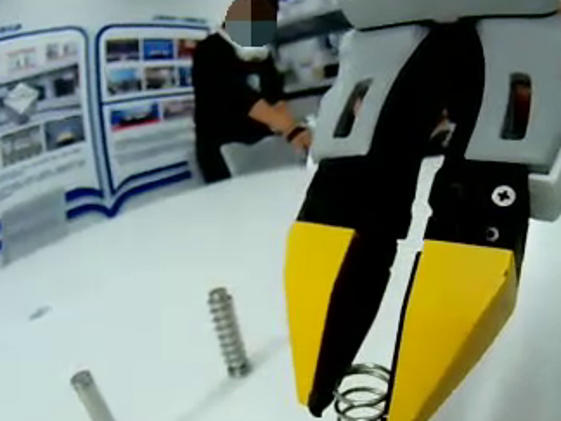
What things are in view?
Gripper, springs, metal pin, white table, display panels, person

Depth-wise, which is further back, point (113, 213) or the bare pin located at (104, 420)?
point (113, 213)

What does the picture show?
A gripper with yellow-tipped fingers is over a spring on a white table, with another spring around a pin and a metal pin nearby, and a person in dark clothes and display panels behind.

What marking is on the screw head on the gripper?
It has a cross-shaped slot.

